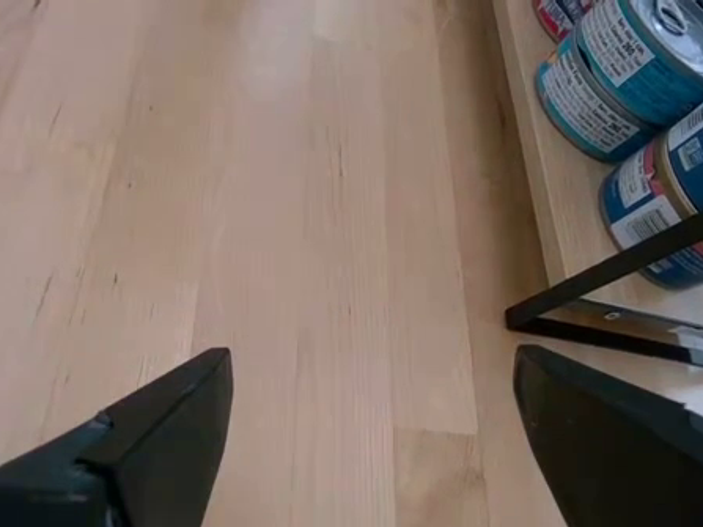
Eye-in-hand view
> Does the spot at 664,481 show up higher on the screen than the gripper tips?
no
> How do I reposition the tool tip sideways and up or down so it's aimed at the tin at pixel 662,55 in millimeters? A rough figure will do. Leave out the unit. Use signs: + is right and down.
(151, -72)
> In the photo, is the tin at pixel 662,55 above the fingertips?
yes
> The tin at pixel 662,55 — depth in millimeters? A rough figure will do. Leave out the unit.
244
